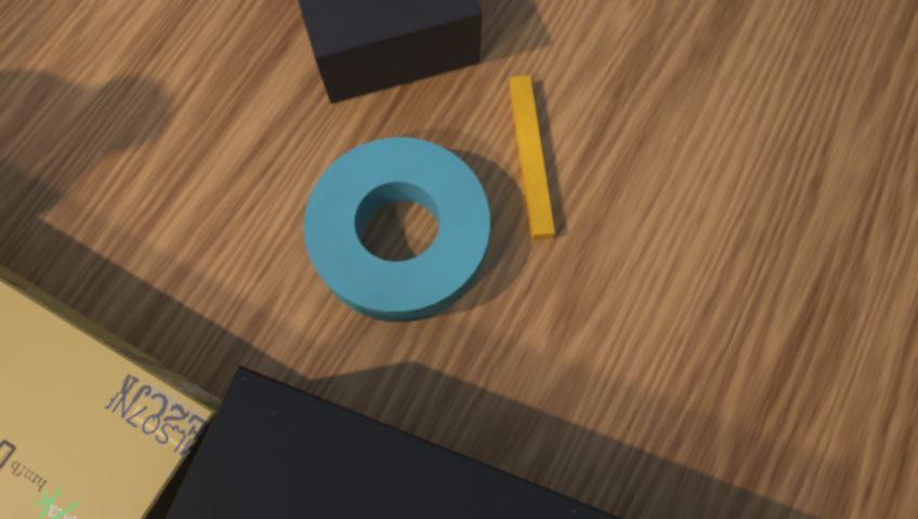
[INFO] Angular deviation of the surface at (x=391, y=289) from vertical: 90°
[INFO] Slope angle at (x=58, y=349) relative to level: 0°
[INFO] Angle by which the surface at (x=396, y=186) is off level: 88°
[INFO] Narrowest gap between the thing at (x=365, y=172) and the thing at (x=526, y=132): 1.7 centimetres
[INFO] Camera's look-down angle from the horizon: 73°
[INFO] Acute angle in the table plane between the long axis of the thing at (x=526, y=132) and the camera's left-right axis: 84°
